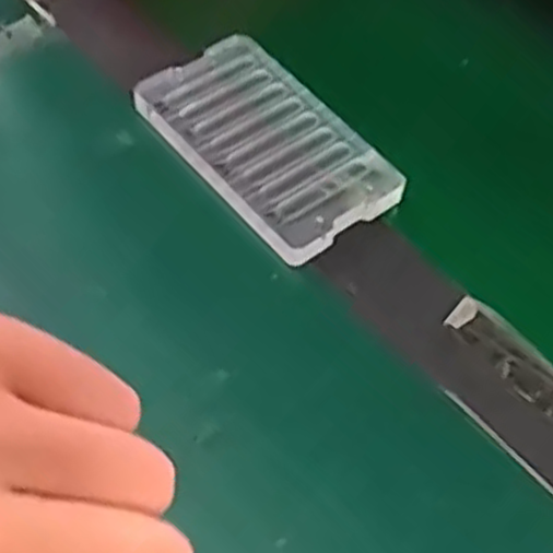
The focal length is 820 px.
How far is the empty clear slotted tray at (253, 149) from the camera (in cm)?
38.2
